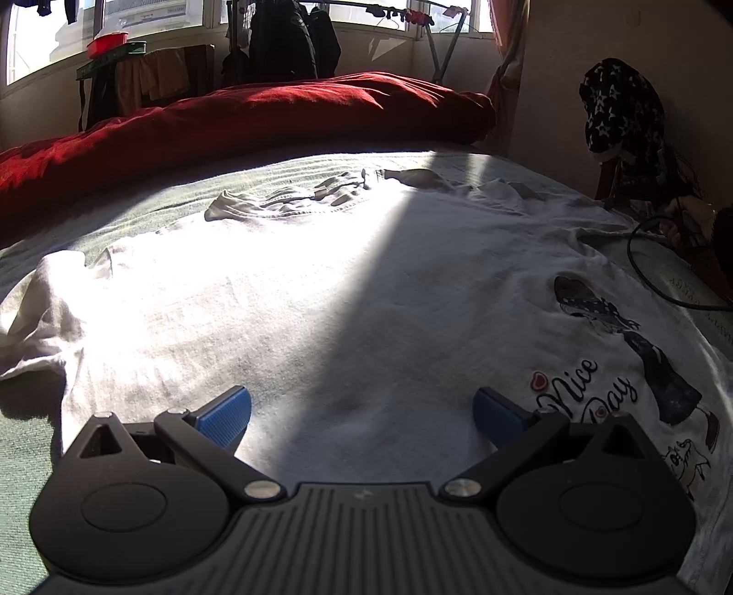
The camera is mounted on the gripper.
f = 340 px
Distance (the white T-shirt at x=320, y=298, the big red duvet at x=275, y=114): 18.9 inches.
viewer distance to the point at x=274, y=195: 13.7 inches.
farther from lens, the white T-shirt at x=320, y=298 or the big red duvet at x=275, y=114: The big red duvet.
